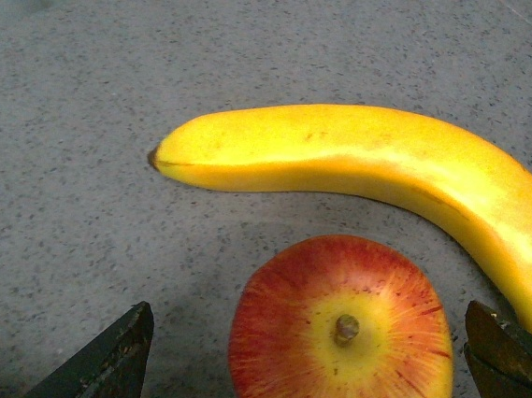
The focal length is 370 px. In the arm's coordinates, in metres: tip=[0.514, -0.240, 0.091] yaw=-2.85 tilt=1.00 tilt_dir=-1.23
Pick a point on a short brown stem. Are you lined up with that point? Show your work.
Short brown stem: pixel (347, 324)
Where the gripper would land if lowered straight down: (301, 308)
Error right in the picture ≈ 0.012 m
Error up in the picture ≈ -0.005 m
Picture right, in the arm's axes = (cos(yaw), sin(yaw)) = (cos(-2.85), sin(-2.85)) = (-0.958, -0.287)
Picture up, in the arm's axes = (-sin(yaw), cos(yaw)) = (0.287, -0.958)
Move = error right × picture right + error up × picture up = 0.012 × (-0.958, -0.287) + (-0.005) × (0.287, -0.958) = (-0.013, 0.001) m
Goal = tip + move = (0.514, -0.240) + (-0.013, 0.001) = (0.501, -0.239) m
Distance to move = √((-0.013)² + 0.001²) = 0.013 m
Lined up (within 0.02 m)? 0.013 < 0.02, so yes
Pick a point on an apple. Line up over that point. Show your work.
Apple: pixel (340, 348)
Where the gripper would land if lowered straight down: (301, 308)
Error right in the picture ≈ 0.010 m
Error up in the picture ≈ -0.010 m
Picture right, in the arm's axes = (cos(yaw), sin(yaw)) = (cos(-2.85), sin(-2.85)) = (-0.958, -0.287)
Picture up, in the arm's axes = (-sin(yaw), cos(yaw)) = (0.287, -0.958)
Move = error right × picture right + error up × picture up = 0.010 × (-0.958, -0.287) + (-0.010) × (0.287, -0.958) = (-0.012, 0.007) m
Goal = tip + move = (0.514, -0.240) + (-0.012, 0.007) = (0.502, -0.233) m
Distance to move = √((-0.012)² + 0.007²) = 0.014 m
Lined up before moving (within 0.02 m)? 0.014 < 0.02, so yes
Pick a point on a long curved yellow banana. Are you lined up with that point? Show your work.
Long curved yellow banana: pixel (420, 163)
Where the gripper would land if lowered straight down: (301, 308)
Error right in the picture ≈ 0.051 m
Error up in the picture ≈ 0.064 m
Picture right, in the arm's axes = (cos(yaw), sin(yaw)) = (cos(-2.85), sin(-2.85)) = (-0.958, -0.287)
Picture up, in the arm's axes = (-sin(yaw), cos(yaw)) = (0.287, -0.958)
Move = error right × picture right + error up × picture up = 0.051 × (-0.958, -0.287) + 0.064 × (0.287, -0.958) = (-0.030, -0.076) m
Goal = tip + move = (0.514, -0.240) + (-0.030, -0.076) = (0.484, -0.316) m
Distance to move = √((-0.030)² + (-0.076)²) = 0.082 m
Lined up (within 0.02 m)? 0.082 ≥ 0.02, so no
